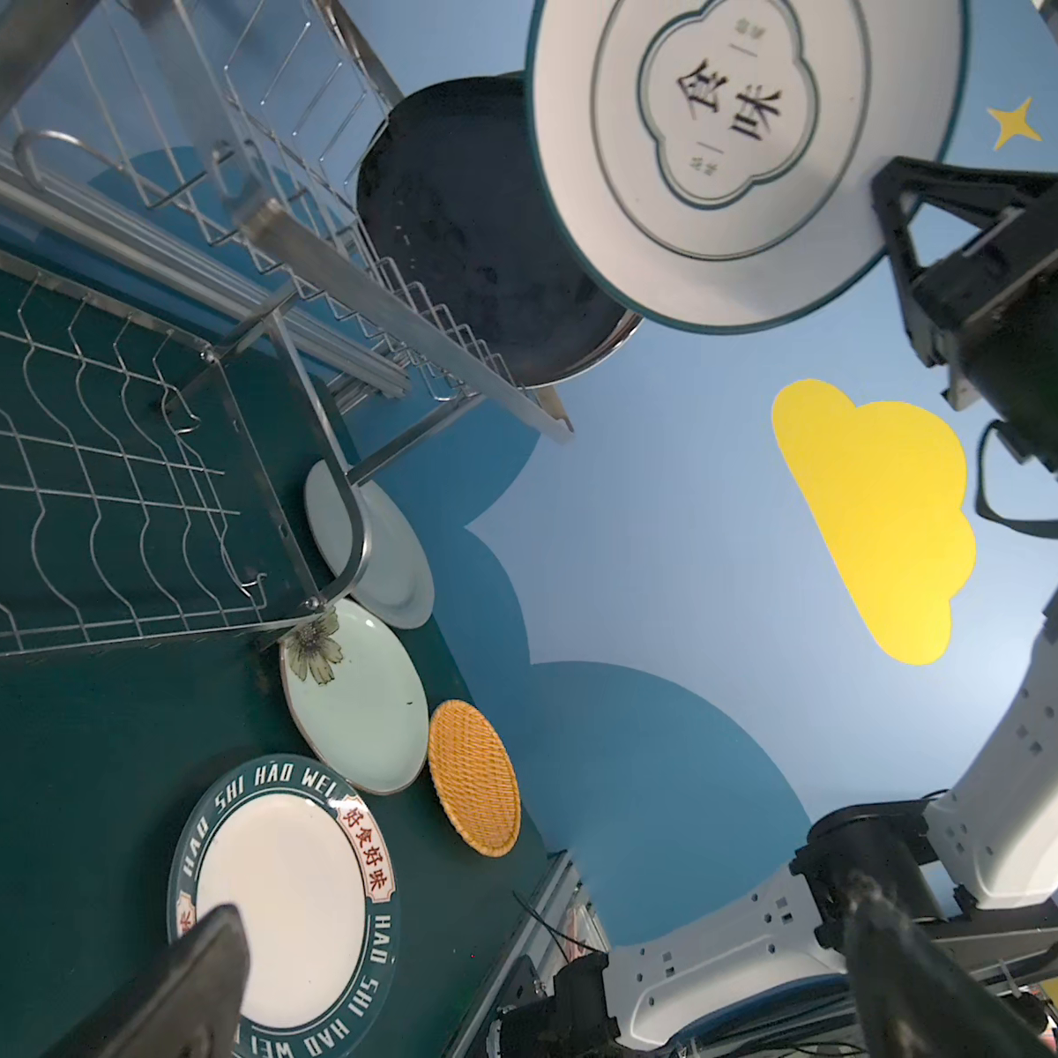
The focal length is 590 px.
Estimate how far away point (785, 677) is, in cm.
75.2
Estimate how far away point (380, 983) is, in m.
0.45
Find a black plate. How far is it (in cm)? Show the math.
Position in the image: (474, 239)
Edges: (414, 93), (553, 381)
Size in pixels = sqrt((553 - 414)^2 + (381 - 93)^2) = 320 px
Actual size: about 19.3 cm
Distance from the camera = focal length * actual size / size in pixels = 590 * 19.3 / 320 = 35.6 cm
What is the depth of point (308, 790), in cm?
47.3
